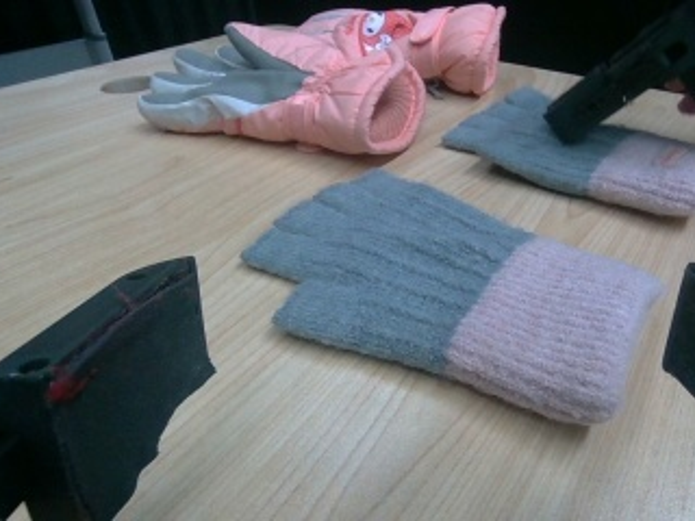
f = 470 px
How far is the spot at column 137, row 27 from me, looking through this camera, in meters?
1.472
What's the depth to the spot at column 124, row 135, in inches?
13.4
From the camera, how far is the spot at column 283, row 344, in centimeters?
17.5
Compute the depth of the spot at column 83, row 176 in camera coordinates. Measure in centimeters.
29.2
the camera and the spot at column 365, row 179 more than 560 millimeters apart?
No
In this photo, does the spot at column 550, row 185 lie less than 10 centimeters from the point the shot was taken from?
No
